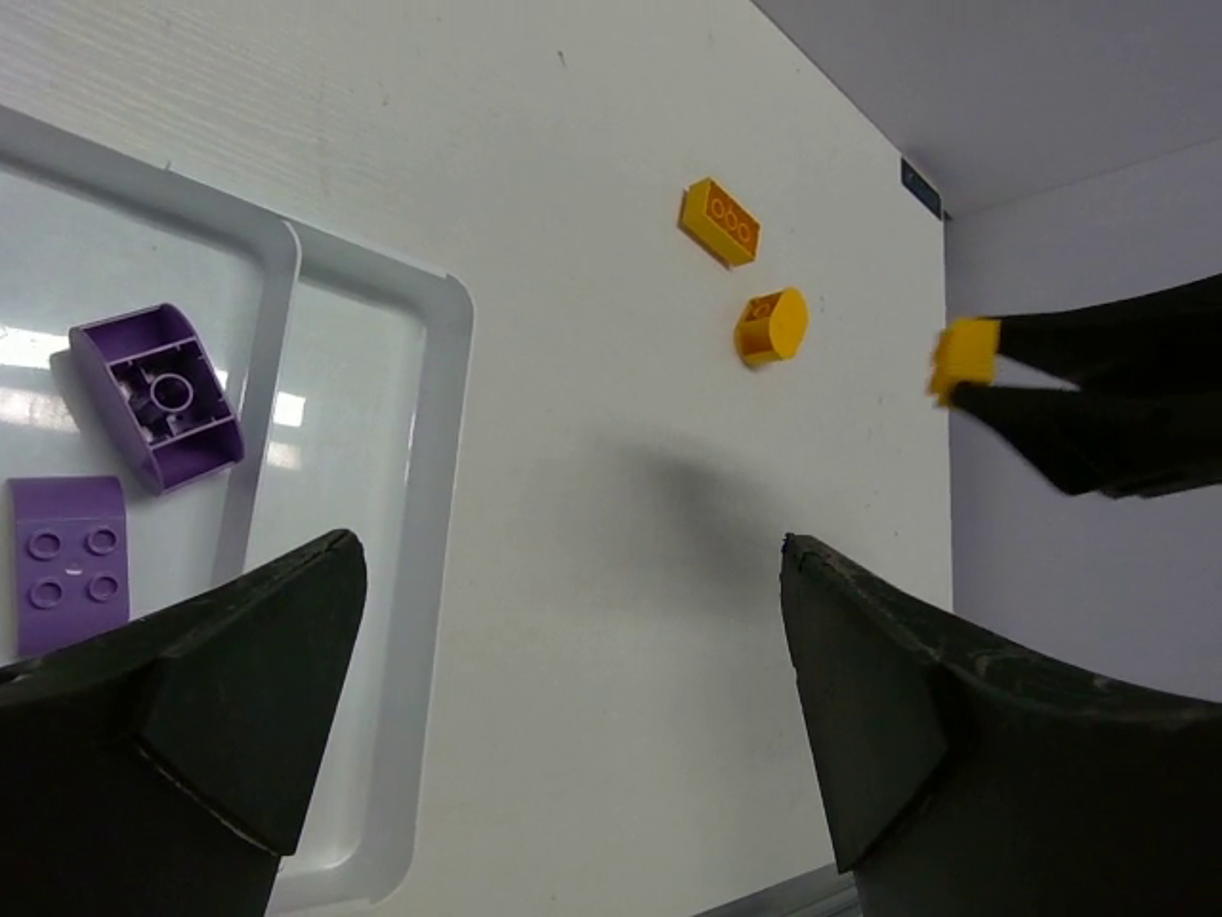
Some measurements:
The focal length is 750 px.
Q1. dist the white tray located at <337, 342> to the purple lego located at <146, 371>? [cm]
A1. Roughly 10.0 centimeters in a straight line.

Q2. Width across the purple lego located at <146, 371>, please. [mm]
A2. About 44 millimeters.

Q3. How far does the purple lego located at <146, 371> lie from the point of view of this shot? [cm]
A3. Around 25.5 centimeters.

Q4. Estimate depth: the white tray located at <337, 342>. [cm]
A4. Around 34.6 centimeters.

